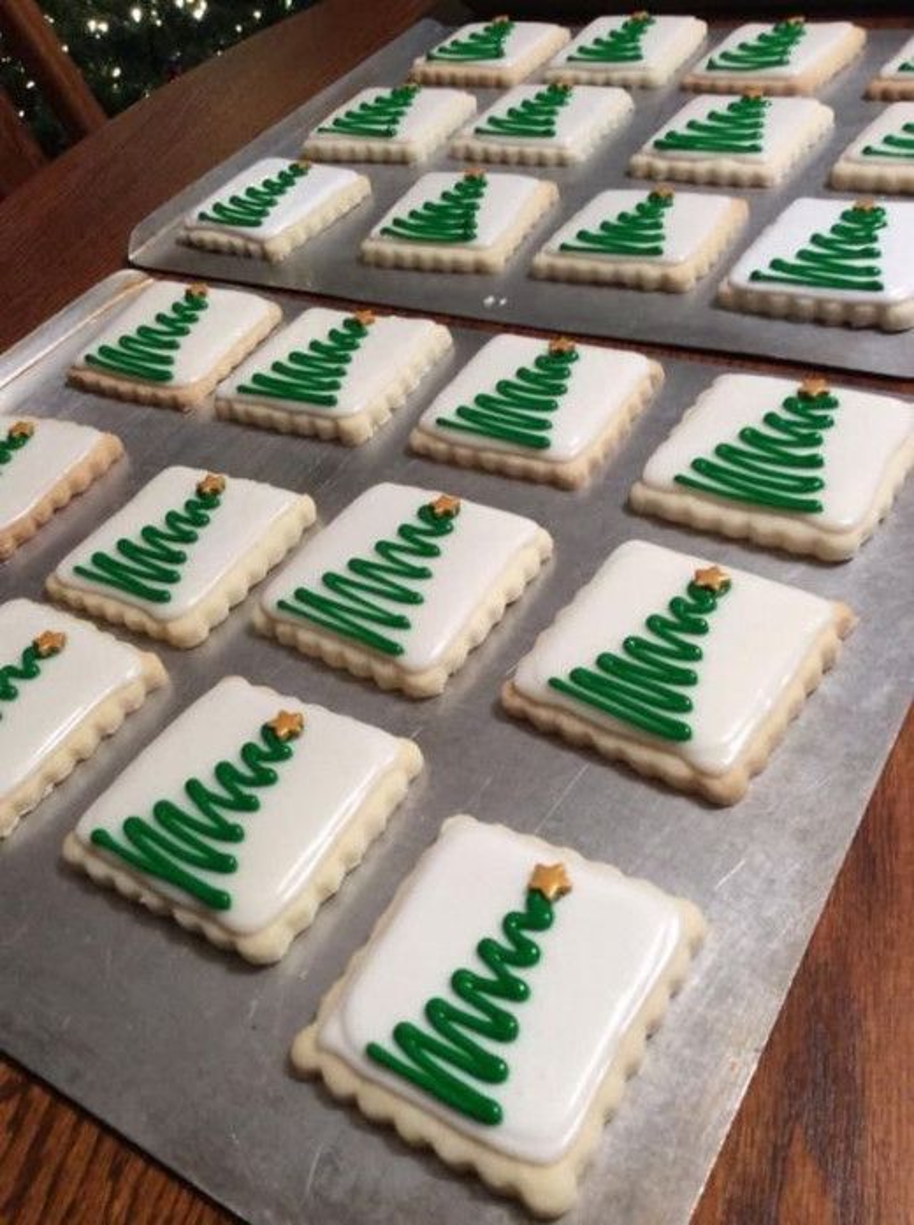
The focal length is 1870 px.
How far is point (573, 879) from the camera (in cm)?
35.3
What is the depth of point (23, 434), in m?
0.517
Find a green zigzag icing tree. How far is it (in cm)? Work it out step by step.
Location: (651, 668)
Endpoints: (607, 714), (728, 580)
Size in the image = sqrt((728 - 607)^2 + (714 - 580)^2) = 181 px
Physical size ≈ 3.7 cm
Depth = focal length * physical size / size in the image = 1870 * 3.7 / 181 = 38.2 cm
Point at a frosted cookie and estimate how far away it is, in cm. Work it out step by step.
Location: (503, 1006)
Endpoints: (391, 1125), (626, 879)
Size in the image = sqrt((626 - 391)^2 + (1125 - 879)^2) = 340 px
Physical size ≈ 6.2 cm
Depth = focal length * physical size / size in the image = 1870 * 6.2 / 340 = 34.1 cm
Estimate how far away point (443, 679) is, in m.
0.412
